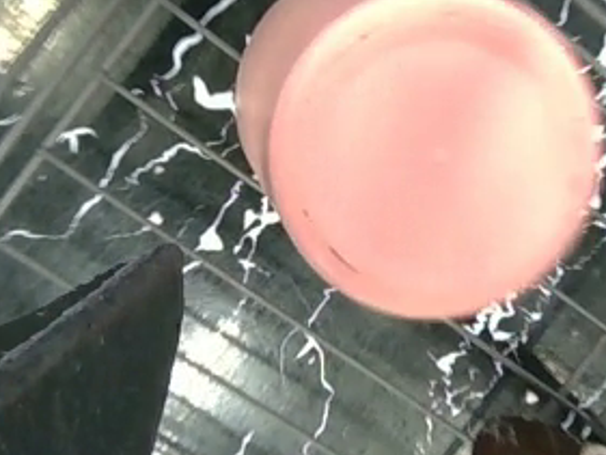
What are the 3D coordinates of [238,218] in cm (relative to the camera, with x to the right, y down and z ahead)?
(-2.2, -0.3, 30.4)

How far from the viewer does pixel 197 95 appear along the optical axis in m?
0.295

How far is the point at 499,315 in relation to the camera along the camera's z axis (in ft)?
1.031

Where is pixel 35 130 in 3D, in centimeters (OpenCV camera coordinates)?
(-8.8, -3.3, 29.6)

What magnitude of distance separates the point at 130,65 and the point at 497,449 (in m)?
0.172

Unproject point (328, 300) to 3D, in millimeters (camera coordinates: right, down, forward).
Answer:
(10, 26, 311)

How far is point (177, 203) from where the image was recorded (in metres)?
0.302

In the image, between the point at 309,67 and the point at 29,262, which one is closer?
the point at 309,67

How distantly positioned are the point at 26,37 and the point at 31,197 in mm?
53

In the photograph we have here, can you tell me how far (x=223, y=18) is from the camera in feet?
0.954

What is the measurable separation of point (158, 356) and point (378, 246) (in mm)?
41

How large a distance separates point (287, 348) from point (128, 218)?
0.238ft

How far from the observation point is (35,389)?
3.99 inches

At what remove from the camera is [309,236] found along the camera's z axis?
15.2cm

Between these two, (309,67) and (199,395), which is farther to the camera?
(199,395)

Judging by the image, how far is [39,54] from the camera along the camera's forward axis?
0.291m

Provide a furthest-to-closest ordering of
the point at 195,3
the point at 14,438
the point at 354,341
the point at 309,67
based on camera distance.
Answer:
the point at 354,341, the point at 195,3, the point at 309,67, the point at 14,438

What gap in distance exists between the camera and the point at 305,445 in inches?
12.62

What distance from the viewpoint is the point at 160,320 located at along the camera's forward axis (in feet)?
0.474

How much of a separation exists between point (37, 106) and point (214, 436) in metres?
0.131

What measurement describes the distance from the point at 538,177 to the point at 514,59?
2.1 centimetres

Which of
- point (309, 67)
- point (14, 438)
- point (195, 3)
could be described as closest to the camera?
point (14, 438)
